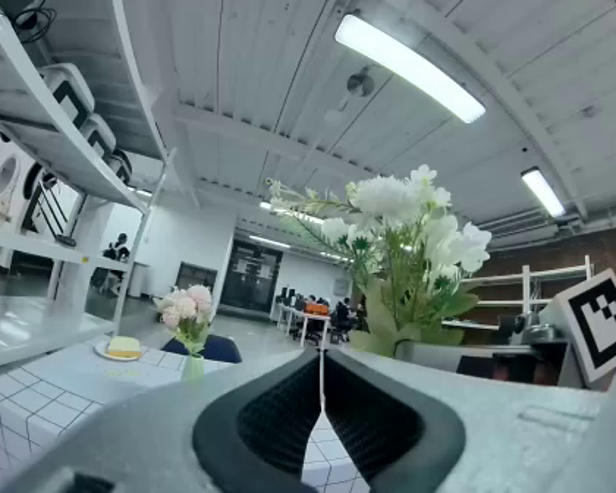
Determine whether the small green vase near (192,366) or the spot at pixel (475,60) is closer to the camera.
the small green vase near (192,366)
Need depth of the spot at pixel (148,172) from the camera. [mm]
4047 millimetres
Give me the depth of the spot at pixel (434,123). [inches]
72 inches
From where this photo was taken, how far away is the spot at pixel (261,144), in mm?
2478 millimetres
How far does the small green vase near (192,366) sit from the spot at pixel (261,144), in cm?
253 centimetres
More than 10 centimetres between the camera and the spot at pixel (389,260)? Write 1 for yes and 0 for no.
1
